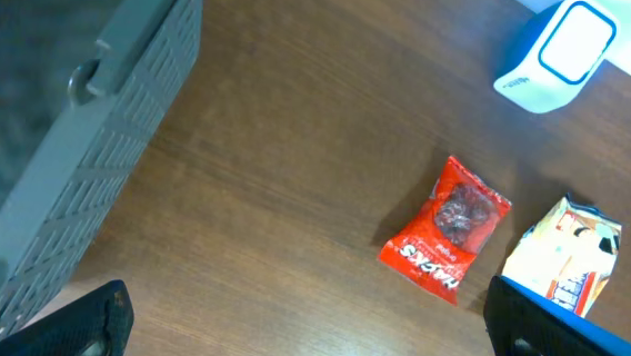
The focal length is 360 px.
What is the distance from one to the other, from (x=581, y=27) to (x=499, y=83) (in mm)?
109

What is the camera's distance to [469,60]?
0.505 meters

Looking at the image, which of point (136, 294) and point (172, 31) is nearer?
point (172, 31)

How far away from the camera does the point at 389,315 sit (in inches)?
18.55

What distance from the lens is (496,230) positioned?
508 millimetres

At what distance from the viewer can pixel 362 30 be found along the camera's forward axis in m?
0.472

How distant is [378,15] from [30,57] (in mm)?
406

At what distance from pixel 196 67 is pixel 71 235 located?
23.9 centimetres

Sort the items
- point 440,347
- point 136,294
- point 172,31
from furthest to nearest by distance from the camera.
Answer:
1. point 440,347
2. point 136,294
3. point 172,31

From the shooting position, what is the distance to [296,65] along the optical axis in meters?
0.453

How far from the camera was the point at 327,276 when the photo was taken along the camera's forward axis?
1.492ft

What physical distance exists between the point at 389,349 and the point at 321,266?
0.144m

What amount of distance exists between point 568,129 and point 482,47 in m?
0.183

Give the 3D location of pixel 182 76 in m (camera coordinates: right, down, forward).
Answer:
(-0.138, -0.105, 0.370)

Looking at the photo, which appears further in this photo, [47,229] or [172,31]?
[172,31]

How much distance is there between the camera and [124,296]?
93 millimetres

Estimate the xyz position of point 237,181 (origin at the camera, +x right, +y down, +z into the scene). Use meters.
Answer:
(-0.094, 0.005, 0.433)

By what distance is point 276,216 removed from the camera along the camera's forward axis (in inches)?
17.43

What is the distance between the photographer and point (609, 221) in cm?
49.5

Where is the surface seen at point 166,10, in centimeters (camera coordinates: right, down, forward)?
(-6.8, -7.6, 16.0)

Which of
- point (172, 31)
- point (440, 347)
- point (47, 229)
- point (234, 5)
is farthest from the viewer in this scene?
point (440, 347)

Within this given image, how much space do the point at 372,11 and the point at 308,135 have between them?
0.190 metres
